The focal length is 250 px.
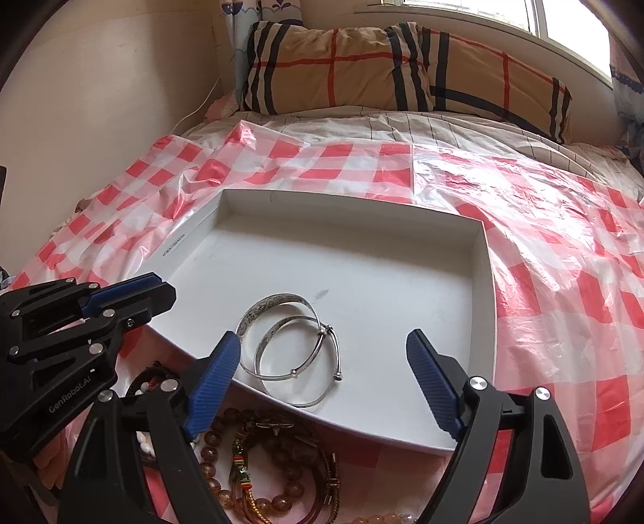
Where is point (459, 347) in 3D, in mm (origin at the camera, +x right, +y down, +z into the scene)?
(95, 53, 147)

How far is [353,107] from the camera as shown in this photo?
62.5 cm

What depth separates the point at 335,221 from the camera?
0.244 meters

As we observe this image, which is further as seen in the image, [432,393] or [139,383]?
[139,383]

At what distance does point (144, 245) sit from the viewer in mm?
256

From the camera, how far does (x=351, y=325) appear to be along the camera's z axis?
6.74 inches

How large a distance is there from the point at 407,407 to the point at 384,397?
1.6 centimetres

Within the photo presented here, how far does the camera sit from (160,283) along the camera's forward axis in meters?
0.126

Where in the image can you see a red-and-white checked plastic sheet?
[564,250]

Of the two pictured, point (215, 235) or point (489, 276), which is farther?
point (215, 235)

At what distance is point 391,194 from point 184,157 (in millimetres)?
543

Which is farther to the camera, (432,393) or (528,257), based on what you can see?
(528,257)

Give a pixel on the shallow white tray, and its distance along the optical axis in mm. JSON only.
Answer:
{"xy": [481, 306], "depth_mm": 148}

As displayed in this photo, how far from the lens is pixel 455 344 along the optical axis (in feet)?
0.489

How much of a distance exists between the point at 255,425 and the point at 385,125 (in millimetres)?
635

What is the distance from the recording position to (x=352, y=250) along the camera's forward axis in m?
0.222

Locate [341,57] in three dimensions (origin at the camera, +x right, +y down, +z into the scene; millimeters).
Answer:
(54, -651, 547)

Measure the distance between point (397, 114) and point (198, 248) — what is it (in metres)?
0.600

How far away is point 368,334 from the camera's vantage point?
6.50 inches
